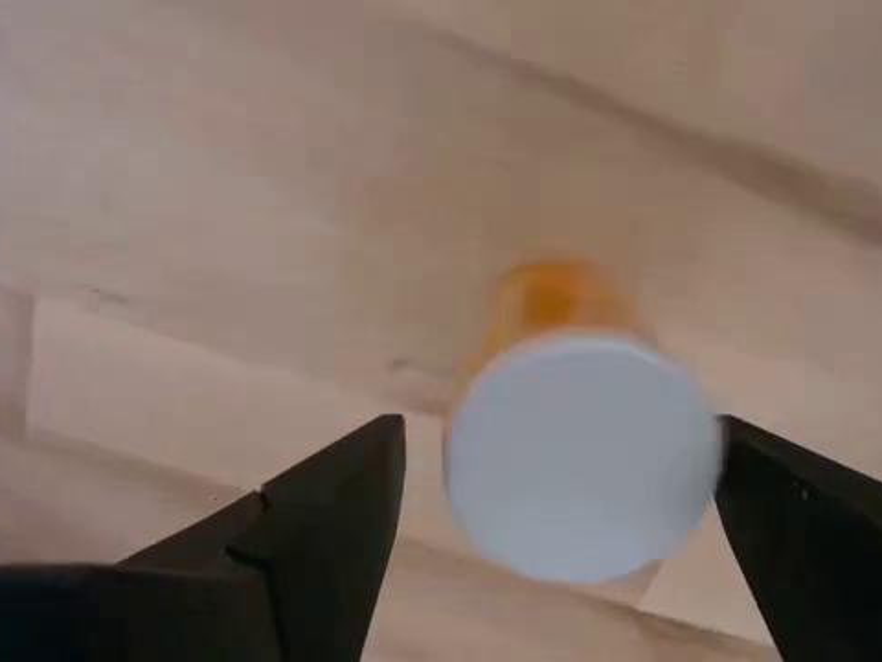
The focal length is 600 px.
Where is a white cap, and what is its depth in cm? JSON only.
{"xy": [581, 444], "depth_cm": 9.2}
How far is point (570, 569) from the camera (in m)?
0.10
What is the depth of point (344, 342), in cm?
15.9
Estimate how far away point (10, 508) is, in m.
0.18
